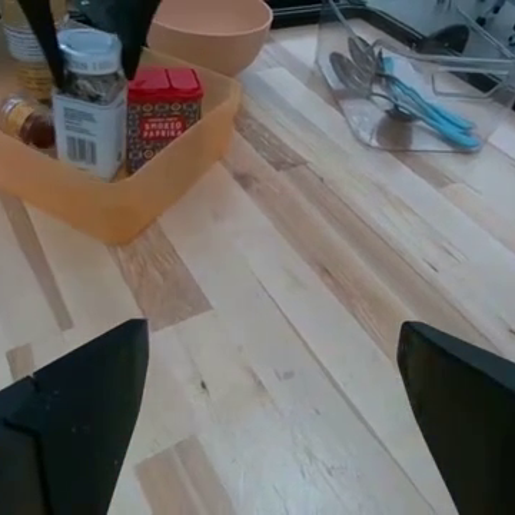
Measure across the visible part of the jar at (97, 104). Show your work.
Actual size ≈ 4.9 cm
Edges: (53, 103), (124, 105)
Size in pixels = √((124 − 53)² + (105 − 103)²) = 71 px
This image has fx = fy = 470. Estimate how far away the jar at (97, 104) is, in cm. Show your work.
Distance from the camera = focal length × actual size / size in pixels = 470 × 4.9 / 71 = 32.4 cm
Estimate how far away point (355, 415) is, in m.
0.286
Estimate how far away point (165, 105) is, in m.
0.370
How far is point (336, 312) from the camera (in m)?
0.339
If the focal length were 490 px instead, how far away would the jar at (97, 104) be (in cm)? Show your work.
Distance from the camera = focal length × actual size / size in pixels = 490 × 4.9 / 71 = 33.8 cm
